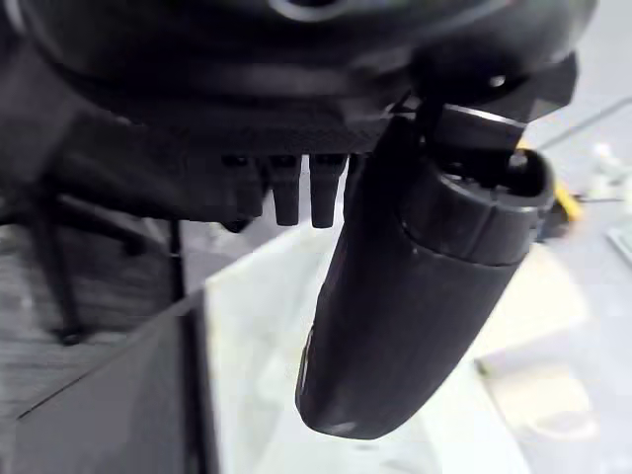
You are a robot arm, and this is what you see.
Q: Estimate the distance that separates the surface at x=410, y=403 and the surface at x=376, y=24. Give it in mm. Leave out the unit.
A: 70
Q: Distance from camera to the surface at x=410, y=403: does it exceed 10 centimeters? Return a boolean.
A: false
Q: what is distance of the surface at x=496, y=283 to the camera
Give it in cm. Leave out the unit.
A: 5.0
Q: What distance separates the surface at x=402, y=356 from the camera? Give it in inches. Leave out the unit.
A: 2.3
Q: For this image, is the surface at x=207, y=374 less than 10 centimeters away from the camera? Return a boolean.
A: false
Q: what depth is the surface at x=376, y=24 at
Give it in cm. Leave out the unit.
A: 3.9
